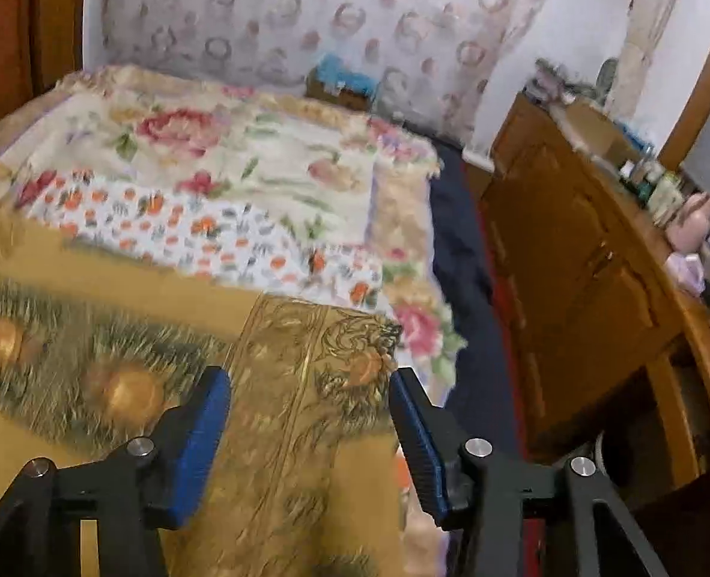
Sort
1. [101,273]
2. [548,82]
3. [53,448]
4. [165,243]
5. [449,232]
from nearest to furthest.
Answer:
[53,448], [101,273], [165,243], [449,232], [548,82]

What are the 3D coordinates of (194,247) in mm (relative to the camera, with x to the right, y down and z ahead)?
(-227, -58, 494)

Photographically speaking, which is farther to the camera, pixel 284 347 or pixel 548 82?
pixel 548 82

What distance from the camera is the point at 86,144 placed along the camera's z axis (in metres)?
0.69

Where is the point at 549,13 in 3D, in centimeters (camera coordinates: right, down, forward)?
(104.5, -135.4, 129.3)

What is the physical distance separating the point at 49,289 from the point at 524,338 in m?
1.46

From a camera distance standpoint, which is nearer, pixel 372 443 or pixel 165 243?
pixel 372 443

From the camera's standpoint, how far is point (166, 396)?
6.98 inches

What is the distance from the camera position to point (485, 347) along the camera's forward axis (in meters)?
0.67

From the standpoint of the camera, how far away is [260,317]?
0.22 m

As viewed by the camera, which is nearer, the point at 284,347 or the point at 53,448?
the point at 53,448

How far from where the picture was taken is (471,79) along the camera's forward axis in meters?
1.60

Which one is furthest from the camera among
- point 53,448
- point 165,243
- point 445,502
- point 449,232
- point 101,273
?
point 449,232

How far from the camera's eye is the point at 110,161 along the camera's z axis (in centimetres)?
67.1

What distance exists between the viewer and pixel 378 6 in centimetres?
138.2

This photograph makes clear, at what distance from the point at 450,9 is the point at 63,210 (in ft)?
5.78

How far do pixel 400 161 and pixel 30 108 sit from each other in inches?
44.28

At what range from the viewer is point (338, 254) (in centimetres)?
66.7

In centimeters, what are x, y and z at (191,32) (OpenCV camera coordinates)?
(-78.7, -131.0, 141.8)

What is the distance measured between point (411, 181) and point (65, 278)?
911 millimetres

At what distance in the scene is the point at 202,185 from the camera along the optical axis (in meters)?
0.71

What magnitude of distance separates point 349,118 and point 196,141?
0.53 meters

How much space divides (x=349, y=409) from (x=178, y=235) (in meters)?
0.41
